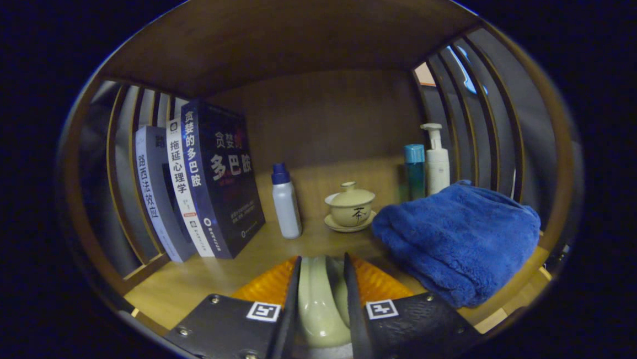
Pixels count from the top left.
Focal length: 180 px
### How far is the surface at (465, 154) from where the picture was taken (cm)? Round it.
24 centimetres

### From where the camera stands, is the surface at (345, 251) or the surface at (301, 161) closer?
the surface at (345, 251)

### Where along the depth axis is the surface at (386, 69), counting from the camera (cm)? Round it.
33 centimetres

